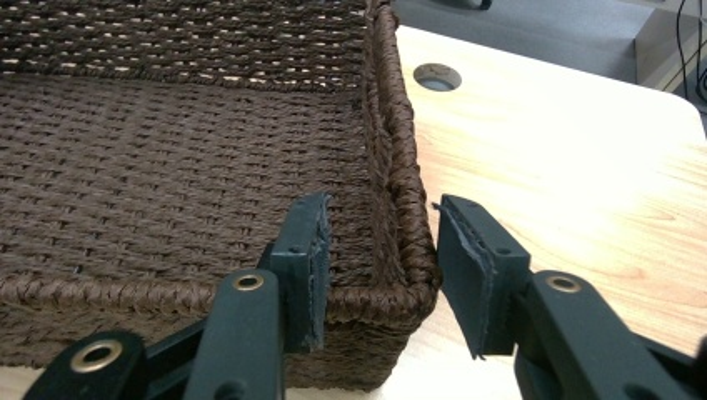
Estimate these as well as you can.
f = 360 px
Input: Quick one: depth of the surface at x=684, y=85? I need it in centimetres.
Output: The camera is 121.3cm from the surface at x=684, y=85.
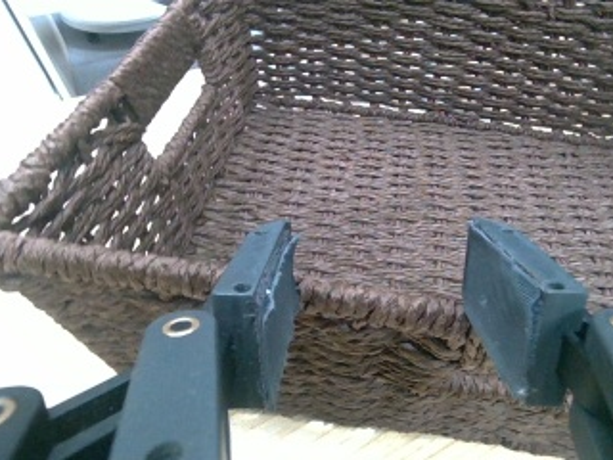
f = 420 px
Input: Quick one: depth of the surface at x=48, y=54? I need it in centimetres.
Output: The camera is 126.9cm from the surface at x=48, y=54.
